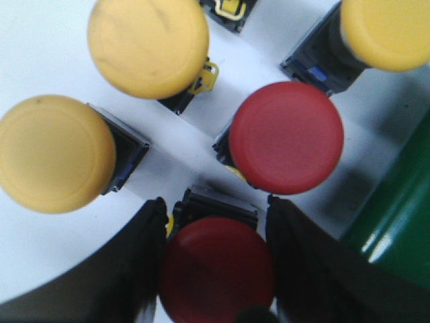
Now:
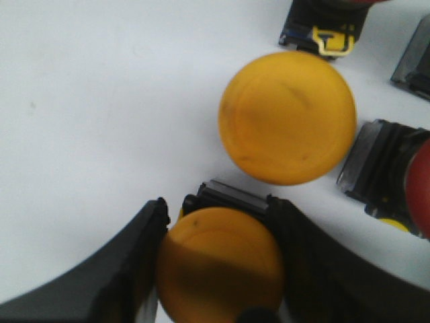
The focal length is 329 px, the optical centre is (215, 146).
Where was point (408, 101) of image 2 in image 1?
hidden
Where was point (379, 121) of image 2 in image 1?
hidden
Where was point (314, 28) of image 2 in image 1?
out of view
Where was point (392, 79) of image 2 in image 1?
[280, 64]
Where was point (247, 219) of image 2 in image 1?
[93, 117]
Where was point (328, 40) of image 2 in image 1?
[224, 1]
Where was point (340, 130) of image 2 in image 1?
[189, 57]
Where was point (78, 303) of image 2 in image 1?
on the gripper
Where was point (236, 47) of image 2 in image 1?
out of view
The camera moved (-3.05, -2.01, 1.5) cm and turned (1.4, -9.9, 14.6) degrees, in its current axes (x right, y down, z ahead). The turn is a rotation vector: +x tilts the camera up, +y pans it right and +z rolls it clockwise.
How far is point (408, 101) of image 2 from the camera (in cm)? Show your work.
In image 1: hidden, so can't triangulate
Depth ≈ 15.9 cm
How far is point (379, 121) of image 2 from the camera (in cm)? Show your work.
In image 1: hidden, so can't triangulate
Depth ≈ 14.4 cm
